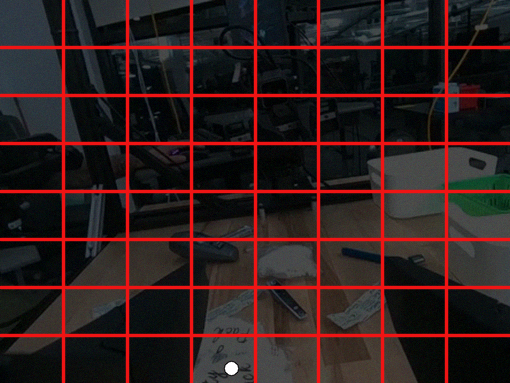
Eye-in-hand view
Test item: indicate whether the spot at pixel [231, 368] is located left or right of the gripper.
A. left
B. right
A
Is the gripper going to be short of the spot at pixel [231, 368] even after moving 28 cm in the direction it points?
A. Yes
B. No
B
